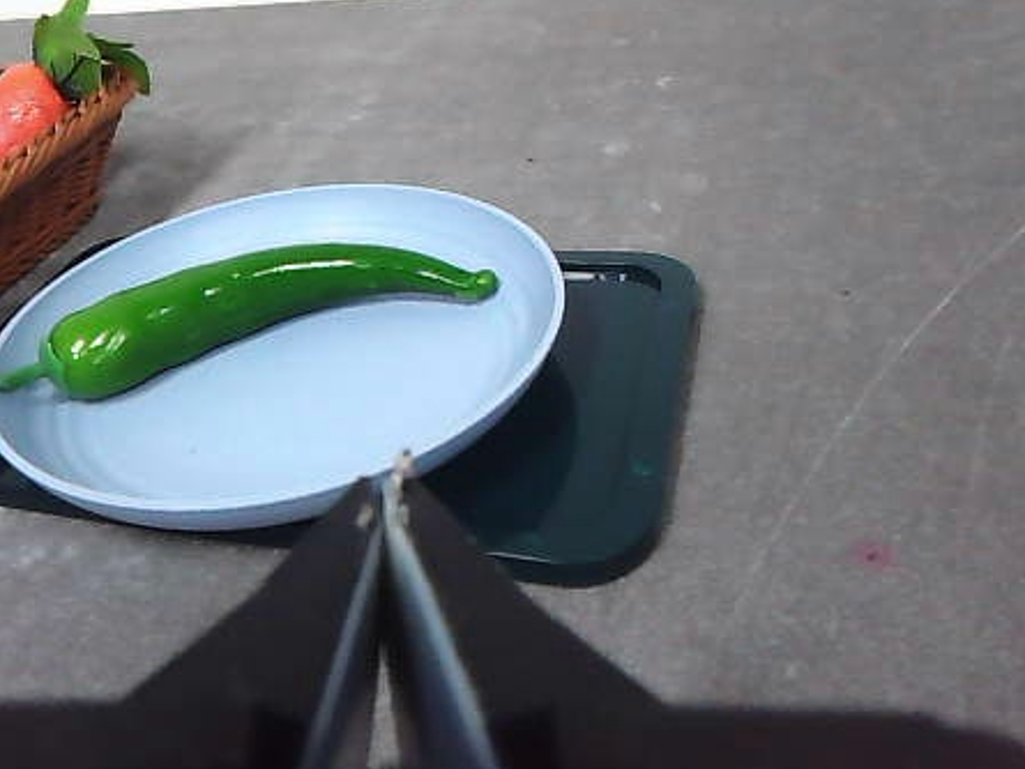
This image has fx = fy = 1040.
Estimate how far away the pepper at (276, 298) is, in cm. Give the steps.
True size ~ 14.8 cm
Edges: (34, 362), (433, 257)
Size in the image = sqrt((433 - 34)**2 + (362 - 257)**2) = 413 px
Distance = focal length * true size / size in the image = 1040 * 14.8 / 413 = 37.3 cm
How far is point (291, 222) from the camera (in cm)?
42.5
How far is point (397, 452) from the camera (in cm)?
32.3
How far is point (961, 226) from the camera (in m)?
0.39
